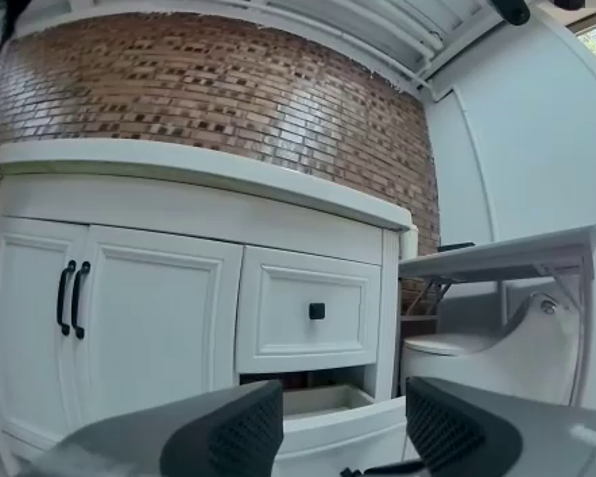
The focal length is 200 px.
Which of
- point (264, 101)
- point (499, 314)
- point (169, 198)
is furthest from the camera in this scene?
point (264, 101)

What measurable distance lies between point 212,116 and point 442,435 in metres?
1.200

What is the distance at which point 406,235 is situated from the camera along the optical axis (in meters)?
0.778

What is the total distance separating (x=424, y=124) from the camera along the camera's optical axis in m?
1.353

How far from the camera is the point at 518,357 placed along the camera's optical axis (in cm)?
27.8

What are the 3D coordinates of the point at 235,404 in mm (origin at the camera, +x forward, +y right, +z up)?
(58, -25, -57)

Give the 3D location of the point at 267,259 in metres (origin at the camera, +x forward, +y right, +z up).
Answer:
(0.362, -0.054, -0.036)

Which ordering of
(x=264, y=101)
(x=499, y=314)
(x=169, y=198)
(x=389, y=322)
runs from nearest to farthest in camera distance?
(x=169, y=198) → (x=389, y=322) → (x=499, y=314) → (x=264, y=101)

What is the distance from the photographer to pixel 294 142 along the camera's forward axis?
99.5cm

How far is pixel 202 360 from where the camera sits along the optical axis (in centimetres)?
29.0

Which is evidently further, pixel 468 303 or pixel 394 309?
pixel 468 303

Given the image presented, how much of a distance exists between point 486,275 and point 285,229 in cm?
75.3

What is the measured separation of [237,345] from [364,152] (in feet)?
3.704

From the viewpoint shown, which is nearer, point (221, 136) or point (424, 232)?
point (221, 136)

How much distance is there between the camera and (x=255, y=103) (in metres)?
1.004

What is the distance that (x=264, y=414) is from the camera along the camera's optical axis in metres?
0.066

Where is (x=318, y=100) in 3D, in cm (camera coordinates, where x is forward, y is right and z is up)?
(111.3, 9.3, 81.3)

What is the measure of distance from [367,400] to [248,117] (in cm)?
119.8

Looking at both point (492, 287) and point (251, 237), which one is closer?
point (251, 237)

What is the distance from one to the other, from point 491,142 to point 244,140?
137.0 cm

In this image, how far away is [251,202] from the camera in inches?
15.04

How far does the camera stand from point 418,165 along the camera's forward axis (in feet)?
3.941

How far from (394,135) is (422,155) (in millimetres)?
255
